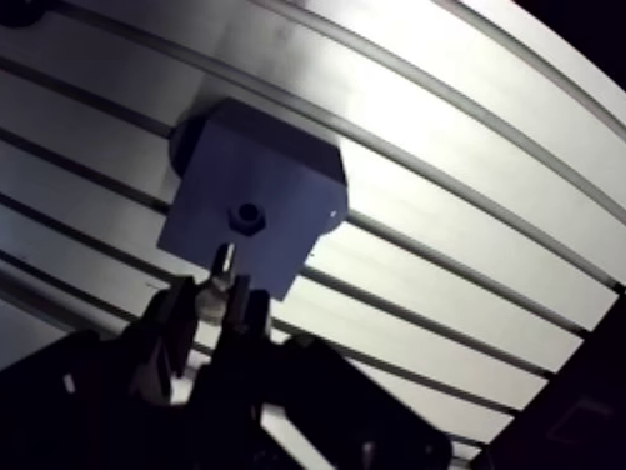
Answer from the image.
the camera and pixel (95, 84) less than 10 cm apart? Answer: no
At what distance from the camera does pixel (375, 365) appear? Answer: 37.1 cm from the camera.
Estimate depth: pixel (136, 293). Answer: Roughly 33.8 cm.
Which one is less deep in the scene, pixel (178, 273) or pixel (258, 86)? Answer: pixel (258, 86)
